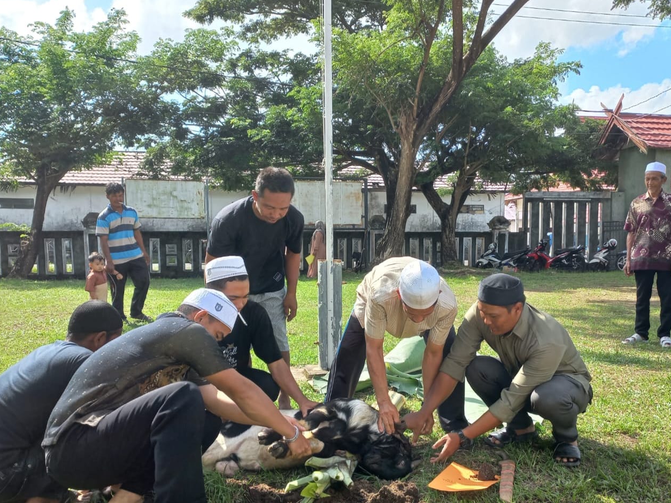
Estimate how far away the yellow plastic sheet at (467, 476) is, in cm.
288.5
